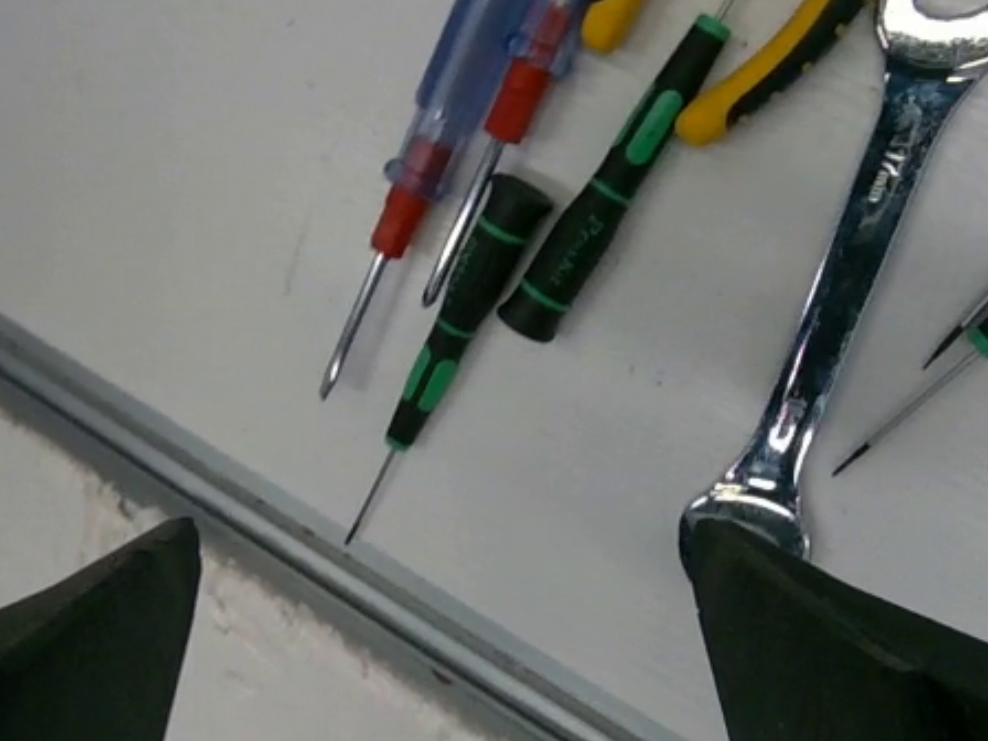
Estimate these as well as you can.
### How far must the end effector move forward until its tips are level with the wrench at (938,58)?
Approximately 11.4 centimeters

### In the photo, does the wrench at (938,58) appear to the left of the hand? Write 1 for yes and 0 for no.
0

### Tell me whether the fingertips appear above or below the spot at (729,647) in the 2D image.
Above

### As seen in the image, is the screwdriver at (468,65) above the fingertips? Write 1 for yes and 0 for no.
1

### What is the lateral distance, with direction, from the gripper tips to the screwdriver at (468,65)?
0.8 centimeters right

